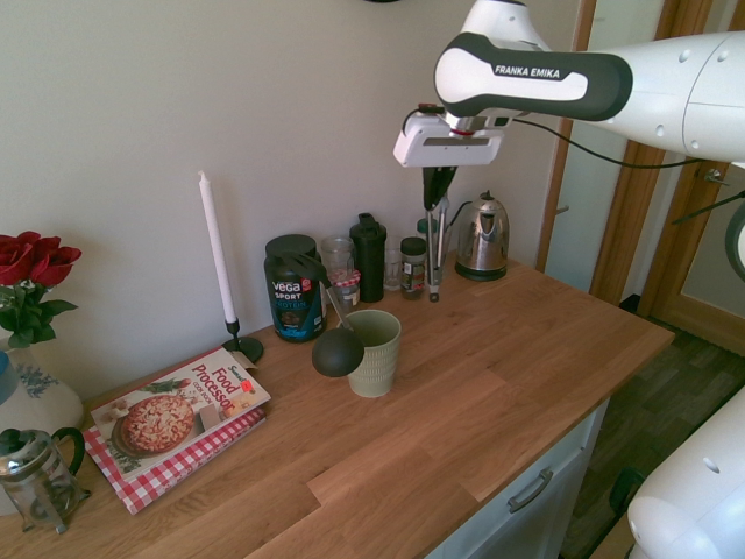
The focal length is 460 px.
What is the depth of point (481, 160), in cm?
82.5
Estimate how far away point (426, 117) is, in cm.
72.9
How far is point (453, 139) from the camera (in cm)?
76.8
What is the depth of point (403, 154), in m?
0.755
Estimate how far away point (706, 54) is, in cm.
41.4
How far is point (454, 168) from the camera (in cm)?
82.2
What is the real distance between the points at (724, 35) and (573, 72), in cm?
12.6
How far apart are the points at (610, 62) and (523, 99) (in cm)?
9.4
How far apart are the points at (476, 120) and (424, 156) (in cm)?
9.9
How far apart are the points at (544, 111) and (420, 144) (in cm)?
26.4
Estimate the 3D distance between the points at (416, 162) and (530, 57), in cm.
28.3
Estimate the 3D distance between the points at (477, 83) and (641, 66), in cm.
18.0
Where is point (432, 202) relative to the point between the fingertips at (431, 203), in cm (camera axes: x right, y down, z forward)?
0.0, 0.1, -1.8
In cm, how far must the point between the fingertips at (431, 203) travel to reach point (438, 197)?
2.4
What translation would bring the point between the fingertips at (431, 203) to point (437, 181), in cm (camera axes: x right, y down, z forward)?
0.4, -3.1, -5.1
